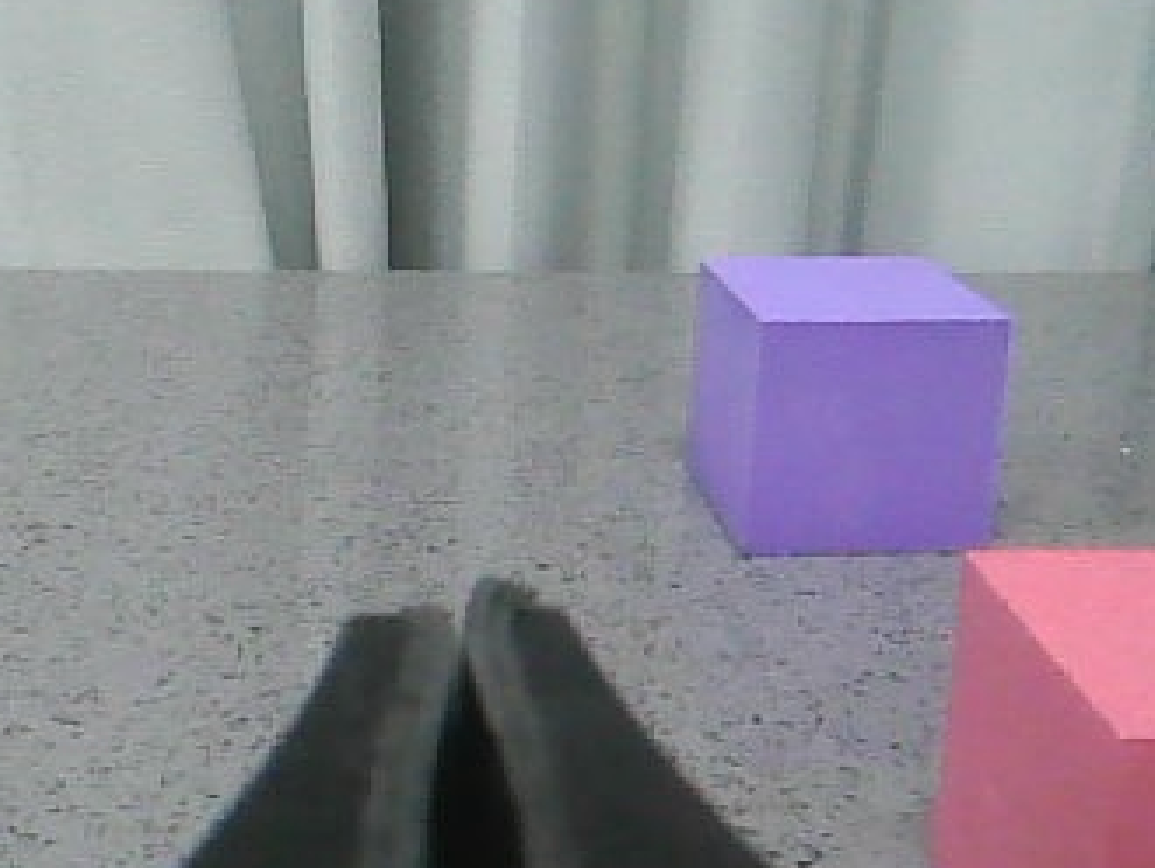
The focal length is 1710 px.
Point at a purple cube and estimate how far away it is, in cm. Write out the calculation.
Location: (848, 404)
Opposite edges: (694, 404), (1002, 404)
Size in pixels = 1002 - 694 = 308 px
Physical size: about 7.9 cm
Depth = focal length * physical size / size in pixels = 1710 * 7.9 / 308 = 43.9 cm
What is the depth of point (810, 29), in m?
0.667
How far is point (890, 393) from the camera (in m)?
0.407
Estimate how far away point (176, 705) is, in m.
0.342
